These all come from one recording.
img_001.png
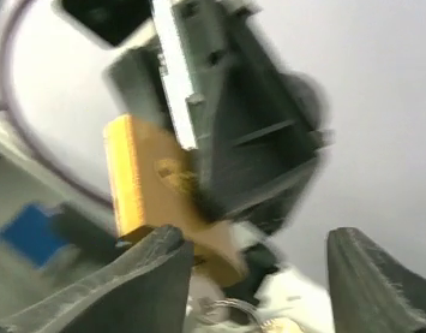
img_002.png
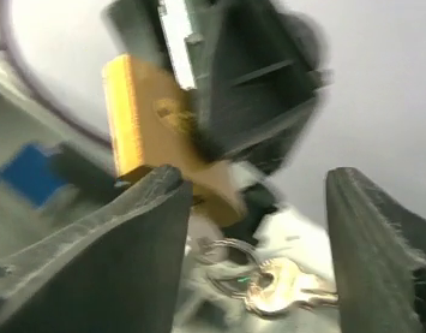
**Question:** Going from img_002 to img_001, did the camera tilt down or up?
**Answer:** Up

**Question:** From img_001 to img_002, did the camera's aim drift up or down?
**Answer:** Down

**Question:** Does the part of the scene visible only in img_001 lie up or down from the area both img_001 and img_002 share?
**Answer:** Up

